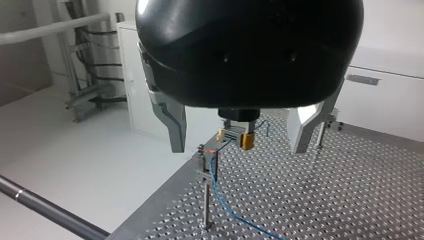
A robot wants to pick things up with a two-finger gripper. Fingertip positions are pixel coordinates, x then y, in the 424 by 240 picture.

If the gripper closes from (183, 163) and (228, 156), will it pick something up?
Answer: Yes

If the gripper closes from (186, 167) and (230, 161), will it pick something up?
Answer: Yes

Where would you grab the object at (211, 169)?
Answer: [[192, 164], [221, 159]]

